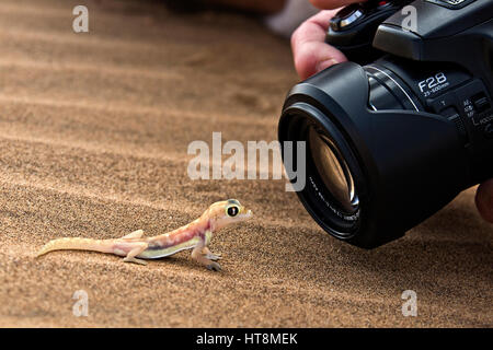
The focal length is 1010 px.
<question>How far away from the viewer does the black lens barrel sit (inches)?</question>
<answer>approximately 16.8 in</answer>
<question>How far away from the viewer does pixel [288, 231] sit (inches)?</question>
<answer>approximately 19.9 in</answer>
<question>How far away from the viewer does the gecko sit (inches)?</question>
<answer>approximately 17.9 in</answer>
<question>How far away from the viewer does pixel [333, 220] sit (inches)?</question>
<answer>approximately 18.9 in</answer>
